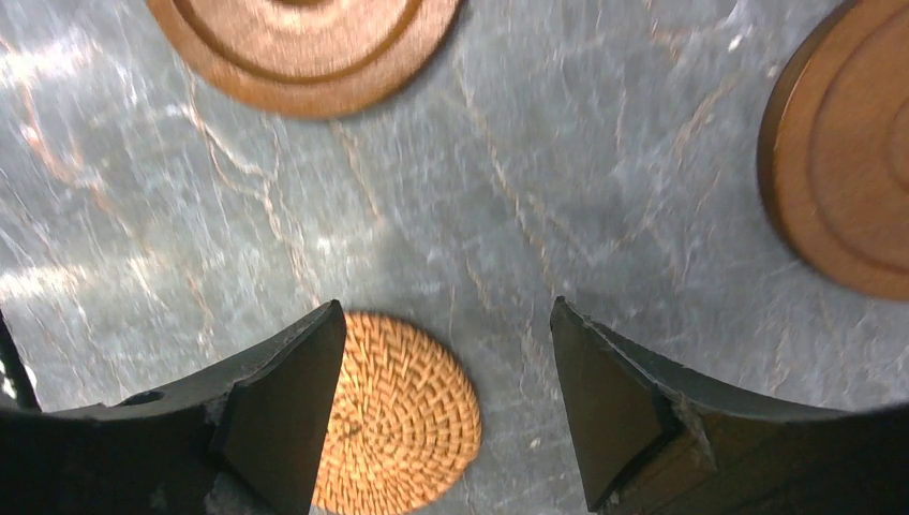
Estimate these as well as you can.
[request] What is the projected distance from the fingertips to the brown coaster at x=834, y=129 along the approach direction, in centimeters?
[reply] roughly 4.2 cm
[request] In this picture, how far from the camera is the woven coaster at x=402, y=440, in centimeters?
[reply] roughly 19.5 cm
[request] The woven coaster at x=402, y=440 left of the gripper?
[reply] yes
[request] Should the end effector go left or right so it's aligned with the brown coaster at x=834, y=129?
[reply] right
